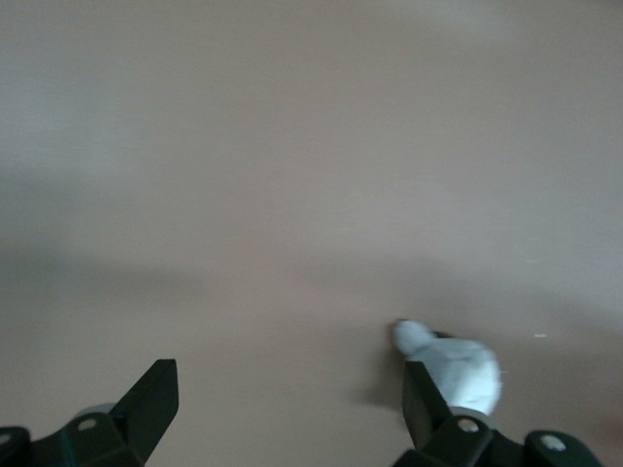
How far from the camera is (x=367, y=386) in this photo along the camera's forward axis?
1.255 ft

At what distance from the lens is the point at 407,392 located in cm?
14.2

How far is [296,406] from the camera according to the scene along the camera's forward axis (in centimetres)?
37.1

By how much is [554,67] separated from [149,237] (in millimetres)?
435

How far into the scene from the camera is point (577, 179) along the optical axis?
409 millimetres

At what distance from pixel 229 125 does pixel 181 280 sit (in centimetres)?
14.4

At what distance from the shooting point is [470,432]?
100mm

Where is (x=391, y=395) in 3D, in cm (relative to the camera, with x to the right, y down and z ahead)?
(8.2, 16.6, 38.8)

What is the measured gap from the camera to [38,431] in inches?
12.96

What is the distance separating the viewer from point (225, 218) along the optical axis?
34.5cm

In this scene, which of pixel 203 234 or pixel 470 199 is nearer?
pixel 203 234

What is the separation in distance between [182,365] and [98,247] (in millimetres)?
128

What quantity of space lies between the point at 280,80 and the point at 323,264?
17.2cm

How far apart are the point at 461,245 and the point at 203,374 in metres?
0.28

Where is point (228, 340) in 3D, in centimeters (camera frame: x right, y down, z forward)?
(-7.7, 9.9, 35.3)

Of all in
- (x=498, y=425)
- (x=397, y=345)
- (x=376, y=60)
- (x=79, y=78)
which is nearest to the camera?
(x=79, y=78)

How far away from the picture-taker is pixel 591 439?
44.0 cm

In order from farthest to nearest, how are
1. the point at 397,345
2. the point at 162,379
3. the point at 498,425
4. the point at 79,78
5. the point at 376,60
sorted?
the point at 498,425 > the point at 397,345 > the point at 376,60 > the point at 79,78 > the point at 162,379

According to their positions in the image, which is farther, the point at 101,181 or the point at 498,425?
the point at 498,425

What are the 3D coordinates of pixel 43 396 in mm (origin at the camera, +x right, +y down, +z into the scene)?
(-232, 141, 328)

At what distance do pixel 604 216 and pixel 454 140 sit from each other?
0.662 feet

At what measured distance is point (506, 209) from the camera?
0.40 metres

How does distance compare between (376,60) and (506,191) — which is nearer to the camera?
(376,60)
